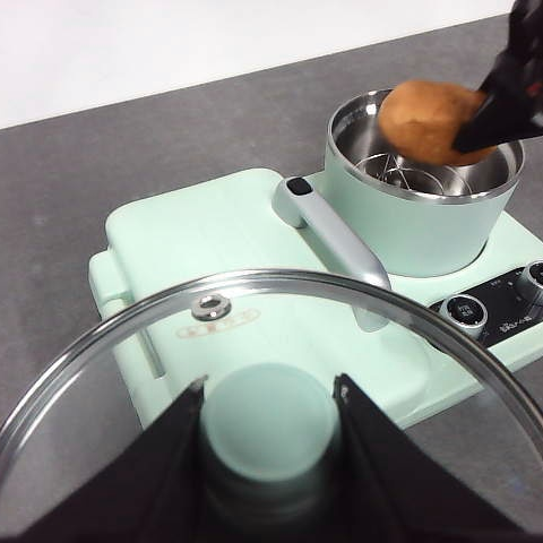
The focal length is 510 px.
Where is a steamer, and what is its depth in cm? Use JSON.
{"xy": [422, 215], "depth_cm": 37.6}
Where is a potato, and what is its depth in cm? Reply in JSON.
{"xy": [429, 121], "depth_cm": 38.9}
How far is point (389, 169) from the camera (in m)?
0.472
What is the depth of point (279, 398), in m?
0.107
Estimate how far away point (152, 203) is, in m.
0.436
